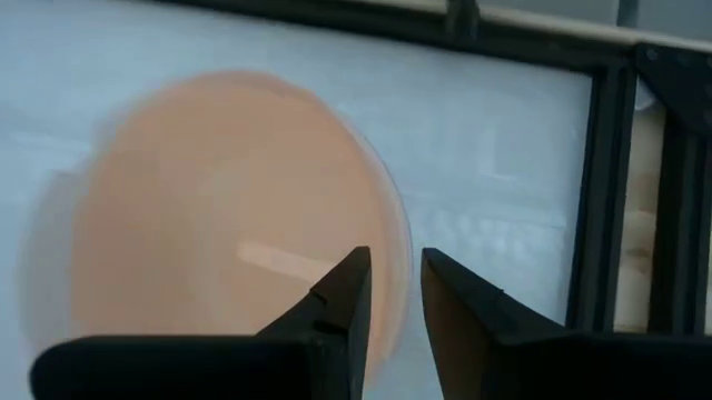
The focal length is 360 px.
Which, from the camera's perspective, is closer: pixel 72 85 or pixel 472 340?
pixel 472 340

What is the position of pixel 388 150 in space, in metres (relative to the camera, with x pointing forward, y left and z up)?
(0.236, -0.021, 0.033)

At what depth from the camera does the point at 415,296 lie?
0.718 ft

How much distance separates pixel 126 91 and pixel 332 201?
191 mm

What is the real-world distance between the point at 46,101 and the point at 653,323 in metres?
0.457

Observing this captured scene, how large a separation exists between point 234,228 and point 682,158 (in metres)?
0.278

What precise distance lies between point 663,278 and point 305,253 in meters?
0.212

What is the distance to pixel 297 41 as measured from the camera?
25.9cm

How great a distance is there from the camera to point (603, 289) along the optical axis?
0.205m

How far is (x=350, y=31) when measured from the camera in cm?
25.0

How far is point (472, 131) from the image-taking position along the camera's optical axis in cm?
23.4

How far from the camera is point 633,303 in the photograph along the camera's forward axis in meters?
0.211

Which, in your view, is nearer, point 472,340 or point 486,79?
point 472,340

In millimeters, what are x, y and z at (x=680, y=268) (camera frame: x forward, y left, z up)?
(204, -185, -38)

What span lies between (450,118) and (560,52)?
8.1cm

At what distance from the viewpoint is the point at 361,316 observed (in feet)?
0.257

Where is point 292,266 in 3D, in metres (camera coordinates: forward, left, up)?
(0.219, 0.039, -0.039)

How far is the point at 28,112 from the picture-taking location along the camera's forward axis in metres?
0.289

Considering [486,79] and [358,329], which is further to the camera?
[486,79]

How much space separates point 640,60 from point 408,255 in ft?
0.616

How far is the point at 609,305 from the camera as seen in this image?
0.664 ft
